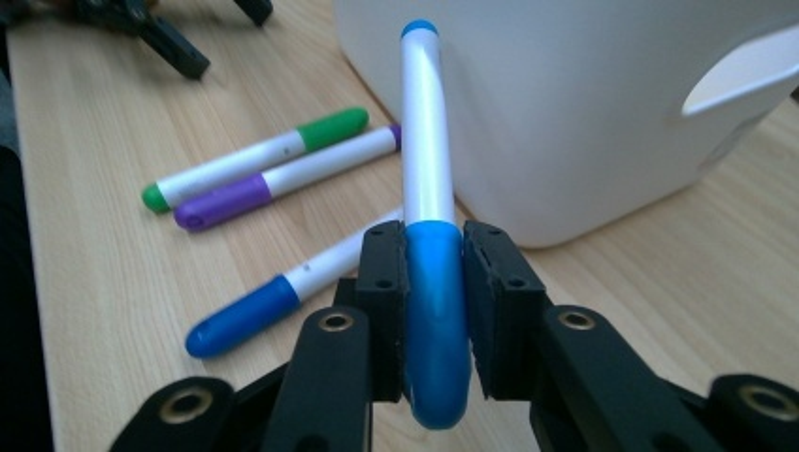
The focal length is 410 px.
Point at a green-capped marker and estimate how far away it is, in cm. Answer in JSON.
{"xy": [340, 127], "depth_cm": 24.8}
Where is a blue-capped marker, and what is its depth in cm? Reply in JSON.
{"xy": [257, 311], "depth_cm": 17.4}
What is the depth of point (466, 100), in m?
0.180
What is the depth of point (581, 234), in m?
0.210
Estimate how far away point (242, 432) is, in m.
0.062
